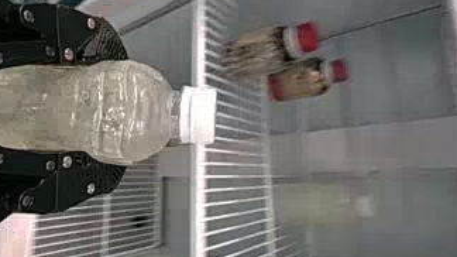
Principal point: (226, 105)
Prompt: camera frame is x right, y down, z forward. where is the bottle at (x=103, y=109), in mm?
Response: (-57, 2, 141)

